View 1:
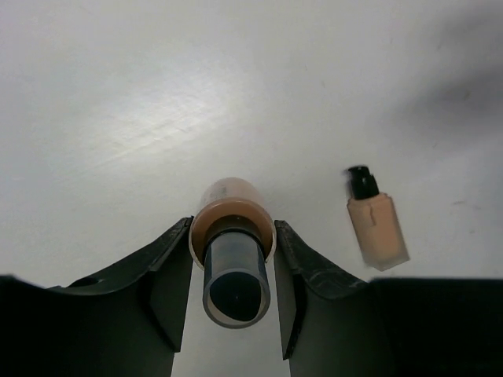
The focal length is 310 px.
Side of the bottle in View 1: right.
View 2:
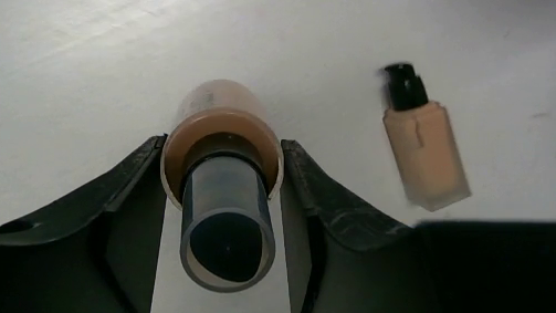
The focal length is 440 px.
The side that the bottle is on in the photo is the right.
